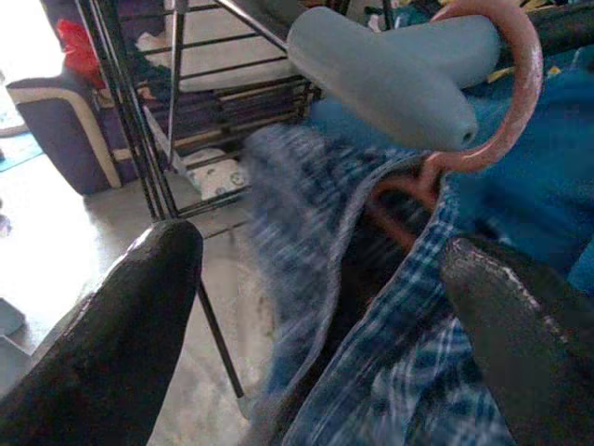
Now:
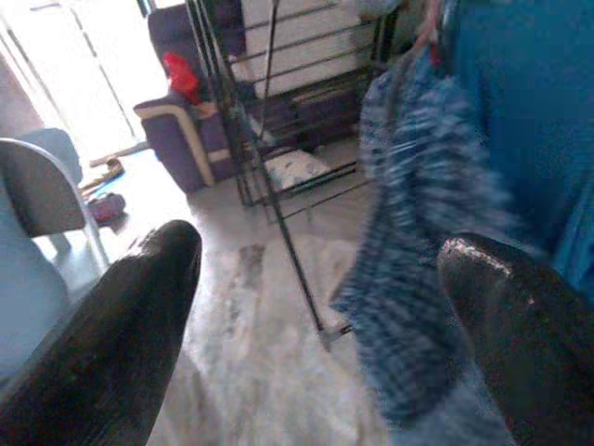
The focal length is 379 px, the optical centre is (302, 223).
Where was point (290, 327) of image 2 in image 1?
[202, 383]
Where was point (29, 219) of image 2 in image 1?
out of view
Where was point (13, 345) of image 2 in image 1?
out of view
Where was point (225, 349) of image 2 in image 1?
hidden
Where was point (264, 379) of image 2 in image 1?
out of view
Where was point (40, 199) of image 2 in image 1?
out of view
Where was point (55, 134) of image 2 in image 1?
out of view
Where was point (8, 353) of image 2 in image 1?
out of view
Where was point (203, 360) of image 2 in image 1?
hidden
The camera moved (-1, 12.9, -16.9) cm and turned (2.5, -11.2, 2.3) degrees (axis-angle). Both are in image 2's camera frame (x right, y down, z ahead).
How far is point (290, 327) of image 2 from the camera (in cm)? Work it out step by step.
Same point in image 1: (202, 383)
Lens distortion: small
Corrected for the turn = (202, 383) rotated by (-2.5, 11.2, -2.3) degrees = (284, 400)
Parallax in y = 400 - 327 = 73 px
Pixels from centre = 400 - 223 = 177 px
Depth = (focal length * move down - pixels from centre * move ahead) / parallax = (379 * 12.9 - 177 * (-16.9)) / 73 = (4889.1 - (-2991.3)) / 73 = 7880.4 / 73 = 108.0 cm
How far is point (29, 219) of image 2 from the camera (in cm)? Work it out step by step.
Same point in image 1: out of view, so can't triangulate
Depth by eye ≈ 62.9 cm
